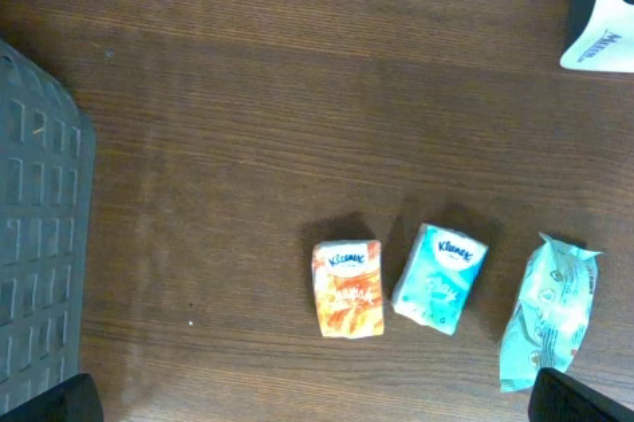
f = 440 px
closer to TCP (the orange pack @ (346, 260)/the white barcode scanner):
The orange pack.
the teal tissue pack @ (447, 256) forward offset from the jaw tips along the gripper's pointing direction:
22.9 cm.
the teal tissue pack @ (447, 256) left or right of hand:
Right.
